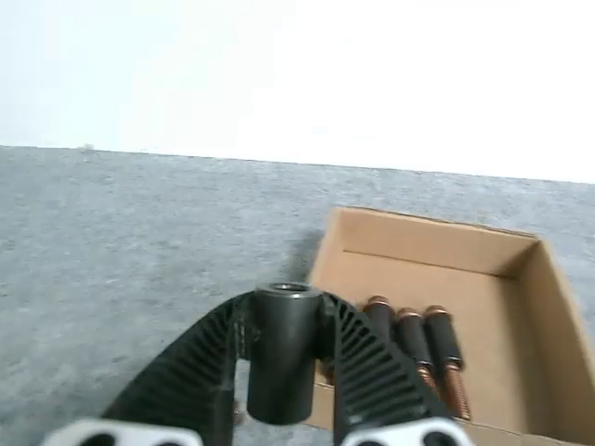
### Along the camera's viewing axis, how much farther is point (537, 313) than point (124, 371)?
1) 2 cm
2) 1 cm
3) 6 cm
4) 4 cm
4) 4 cm

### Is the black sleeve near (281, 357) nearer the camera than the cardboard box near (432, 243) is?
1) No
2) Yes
2) Yes

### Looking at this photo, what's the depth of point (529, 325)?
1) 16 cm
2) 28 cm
2) 28 cm

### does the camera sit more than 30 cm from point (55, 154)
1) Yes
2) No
1) Yes

